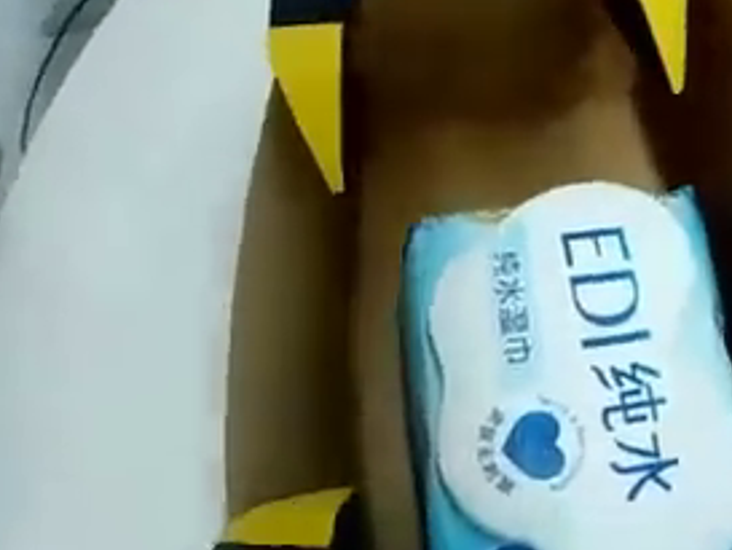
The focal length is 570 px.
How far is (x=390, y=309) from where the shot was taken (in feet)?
0.713

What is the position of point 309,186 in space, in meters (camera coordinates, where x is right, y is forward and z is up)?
(-0.020, 0.188, 0.028)

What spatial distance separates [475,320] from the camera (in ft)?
0.471

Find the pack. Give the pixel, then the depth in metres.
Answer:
[591,419], 0.121 metres

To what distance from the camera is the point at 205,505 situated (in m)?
0.205

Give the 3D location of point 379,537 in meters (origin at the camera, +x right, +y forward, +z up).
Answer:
(-0.001, 0.175, -0.086)

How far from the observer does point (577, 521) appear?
0.362ft

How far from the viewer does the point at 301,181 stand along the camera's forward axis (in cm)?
18.0

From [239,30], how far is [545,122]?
0.760 feet

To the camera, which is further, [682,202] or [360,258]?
[360,258]

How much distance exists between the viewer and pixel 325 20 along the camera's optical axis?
0.447 feet

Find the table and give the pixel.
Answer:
(95, 379)

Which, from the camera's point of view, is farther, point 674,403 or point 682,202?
point 682,202

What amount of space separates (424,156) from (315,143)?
0.364 ft

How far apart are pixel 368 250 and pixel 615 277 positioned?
0.115m

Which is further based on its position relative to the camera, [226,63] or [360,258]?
[226,63]

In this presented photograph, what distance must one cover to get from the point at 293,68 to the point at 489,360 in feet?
0.294

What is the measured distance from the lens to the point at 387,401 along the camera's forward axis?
0.651 ft

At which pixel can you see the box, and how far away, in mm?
(296, 299), 165 mm

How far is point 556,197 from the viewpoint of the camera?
15.4cm
